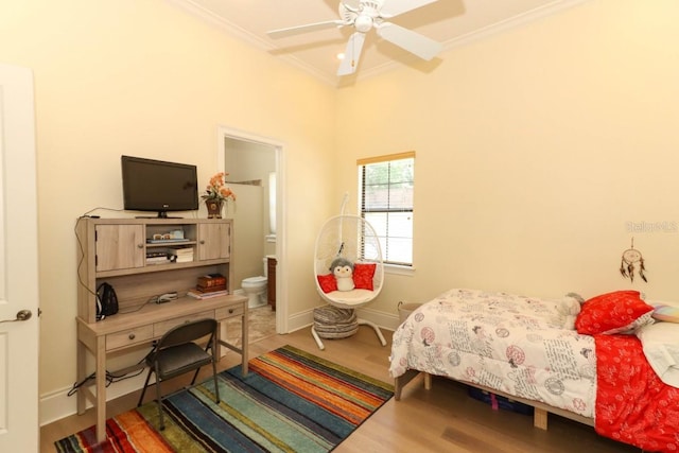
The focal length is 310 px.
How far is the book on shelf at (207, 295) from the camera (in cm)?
272.3
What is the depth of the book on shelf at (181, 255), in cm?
253.5
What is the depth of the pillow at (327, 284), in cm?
364.3
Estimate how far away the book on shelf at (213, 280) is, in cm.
277.9
